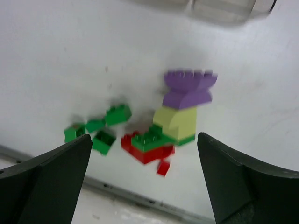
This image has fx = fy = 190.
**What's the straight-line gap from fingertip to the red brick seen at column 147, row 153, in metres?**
Something like 0.109 m.

